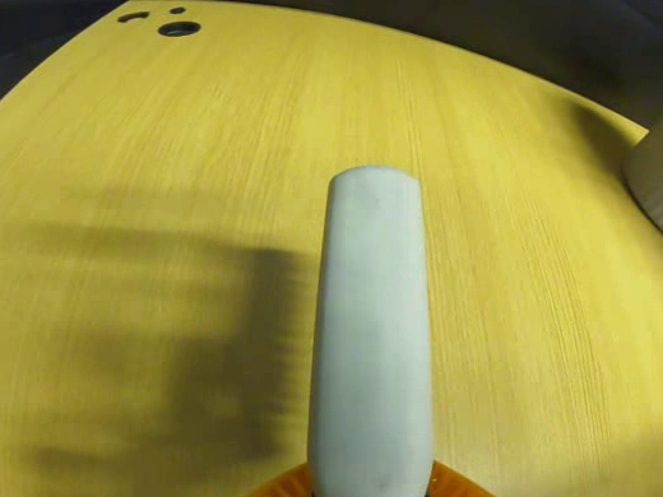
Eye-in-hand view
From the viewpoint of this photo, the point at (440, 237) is 31 cm away.
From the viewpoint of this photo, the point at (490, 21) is 49 cm away.
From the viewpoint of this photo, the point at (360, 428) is 10 cm away.
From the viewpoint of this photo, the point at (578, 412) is 24 cm away.
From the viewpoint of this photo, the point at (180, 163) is 30 cm away.
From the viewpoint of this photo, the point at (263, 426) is 20 cm away.
